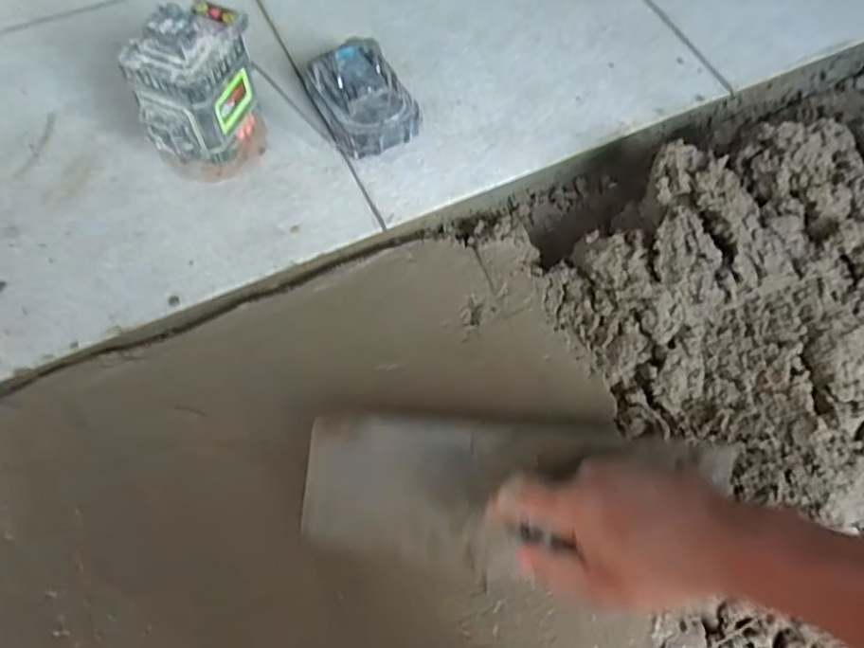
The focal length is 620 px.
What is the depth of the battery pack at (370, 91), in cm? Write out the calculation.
Opposite edges: (336, 46), (392, 147)
Real span ≈ 11.2 cm
Span in pixels = √((392 - 336)² + (147 - 46)²) = 115 px
Distance from the camera = focal length × real span / span in pixels = 620 × 11.2 / 115 = 60.4 cm
